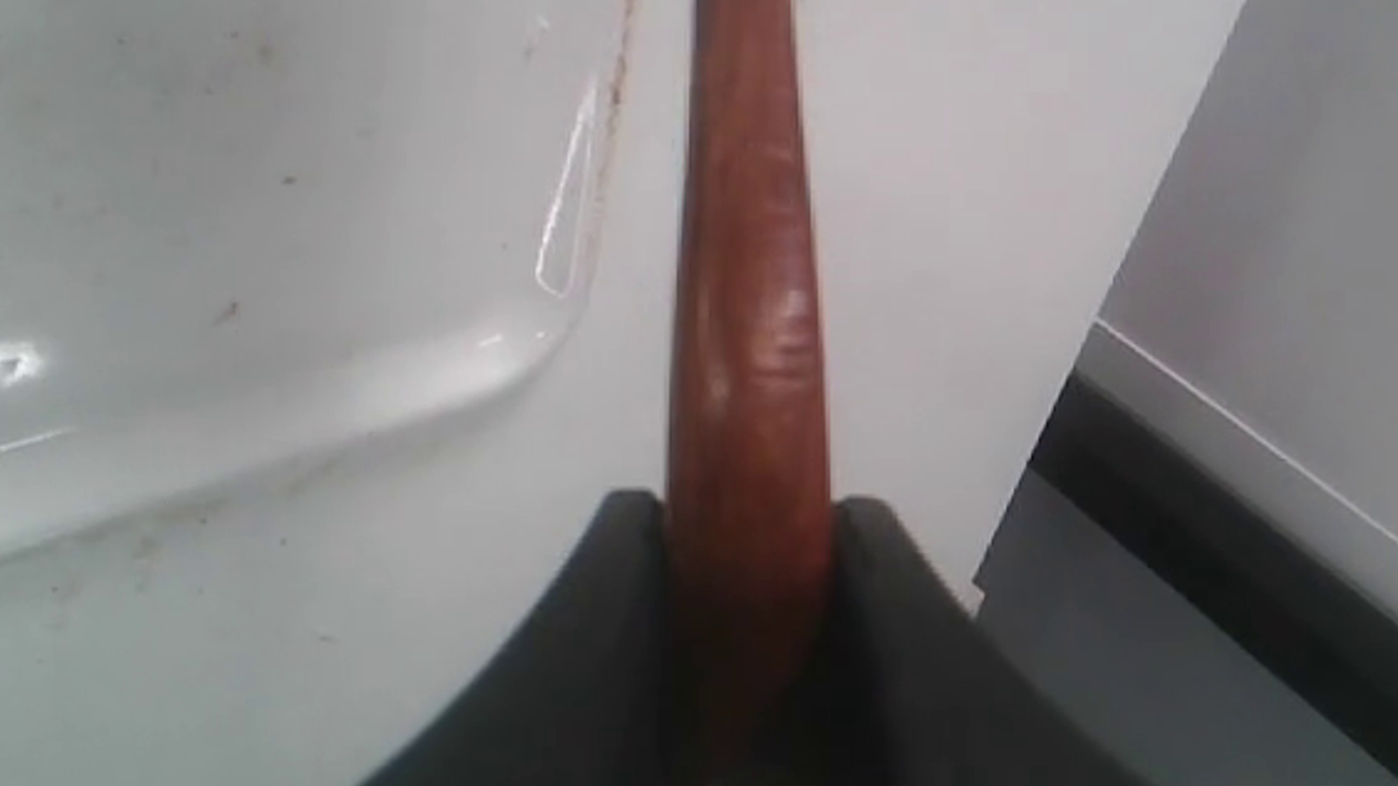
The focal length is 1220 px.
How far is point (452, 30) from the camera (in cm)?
25.8
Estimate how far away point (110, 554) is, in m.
0.271
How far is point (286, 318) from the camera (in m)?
0.268
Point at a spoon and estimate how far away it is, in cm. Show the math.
Pixel: (747, 271)
Opposite edges: (675, 321), (819, 320)
Apparent size = √((819 − 675)² + (321 − 320)²) = 144 px
Real size ≈ 1.3 cm
Depth = focal length × real size ÷ apparent size = 1220 × 1.3 ÷ 144 = 11.0 cm
